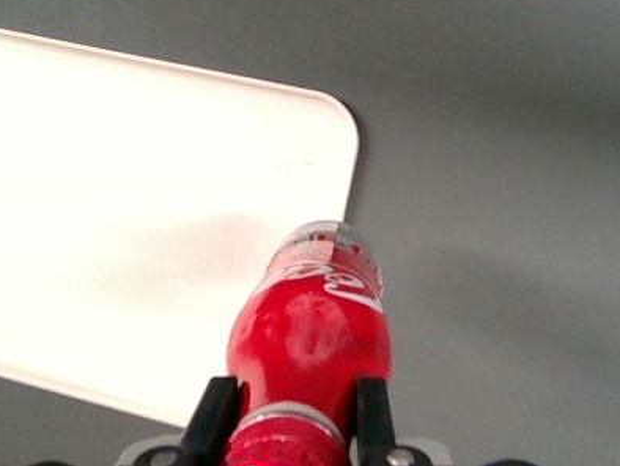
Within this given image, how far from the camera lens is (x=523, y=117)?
412 millimetres

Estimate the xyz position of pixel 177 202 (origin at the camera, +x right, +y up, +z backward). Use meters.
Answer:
(-0.099, 0.023, -0.455)

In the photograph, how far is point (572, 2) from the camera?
397 millimetres

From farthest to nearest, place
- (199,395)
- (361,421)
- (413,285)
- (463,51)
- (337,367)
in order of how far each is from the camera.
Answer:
(199,395) → (413,285) → (463,51) → (337,367) → (361,421)

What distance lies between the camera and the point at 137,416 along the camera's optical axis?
486mm

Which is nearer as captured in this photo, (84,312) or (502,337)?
(502,337)

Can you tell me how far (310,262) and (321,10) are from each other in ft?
0.922

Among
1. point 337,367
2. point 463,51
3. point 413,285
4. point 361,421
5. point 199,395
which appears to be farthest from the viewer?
point 199,395

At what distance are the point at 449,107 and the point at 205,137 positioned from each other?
0.177 meters

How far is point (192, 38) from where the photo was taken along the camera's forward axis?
437mm

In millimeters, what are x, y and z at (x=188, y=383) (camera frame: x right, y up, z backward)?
(-93, -115, -474)

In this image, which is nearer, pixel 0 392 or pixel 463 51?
pixel 463 51

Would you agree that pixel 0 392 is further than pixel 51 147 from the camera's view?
Yes

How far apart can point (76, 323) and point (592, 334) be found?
386 millimetres

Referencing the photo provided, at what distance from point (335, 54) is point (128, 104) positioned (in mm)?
159

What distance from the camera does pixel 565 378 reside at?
43.3 cm

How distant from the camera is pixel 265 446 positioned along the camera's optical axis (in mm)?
117

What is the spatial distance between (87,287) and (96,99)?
0.472 feet

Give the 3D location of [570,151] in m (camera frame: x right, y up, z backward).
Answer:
(0.180, 0.056, -0.411)

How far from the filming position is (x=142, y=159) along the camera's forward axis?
1.491ft

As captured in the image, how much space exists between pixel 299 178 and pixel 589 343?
9.35 inches

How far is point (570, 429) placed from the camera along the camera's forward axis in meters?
0.438

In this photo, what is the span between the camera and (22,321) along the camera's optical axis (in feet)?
1.600
